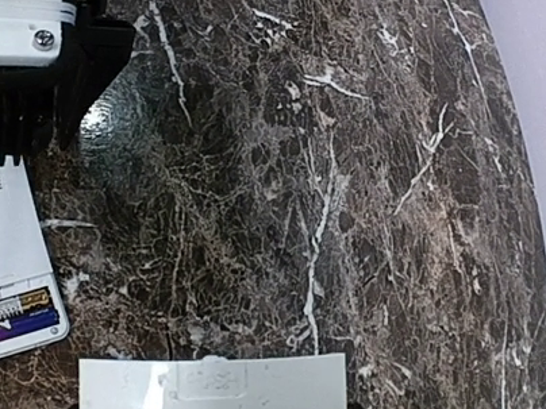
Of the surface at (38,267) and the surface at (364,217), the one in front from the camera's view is the surface at (38,267).
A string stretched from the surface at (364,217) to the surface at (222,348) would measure 15.7 cm.
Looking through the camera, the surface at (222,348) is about 27.7 cm away.
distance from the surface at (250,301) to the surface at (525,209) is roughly 39.0 cm
